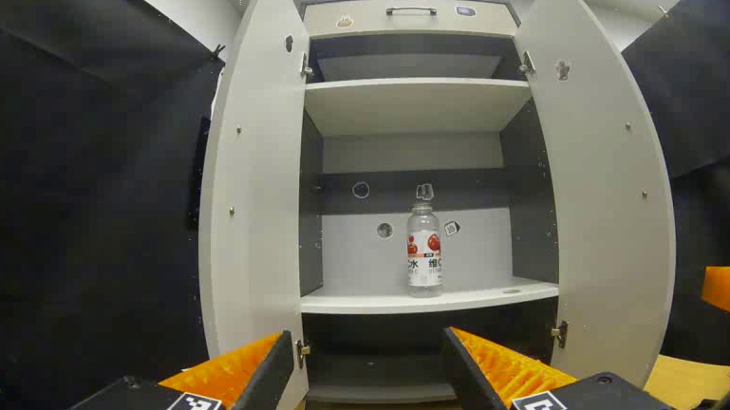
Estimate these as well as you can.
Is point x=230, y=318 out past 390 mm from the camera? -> no
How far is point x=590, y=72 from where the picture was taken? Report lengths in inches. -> Around 12.0 in.
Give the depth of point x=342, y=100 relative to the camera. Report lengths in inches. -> Approximately 22.7 in.
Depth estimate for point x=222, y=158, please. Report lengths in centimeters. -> Estimated at 25.4 cm.
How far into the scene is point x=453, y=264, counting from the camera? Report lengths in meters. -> Depth: 0.718 m.
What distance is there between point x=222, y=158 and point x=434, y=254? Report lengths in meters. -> About 0.393 m.
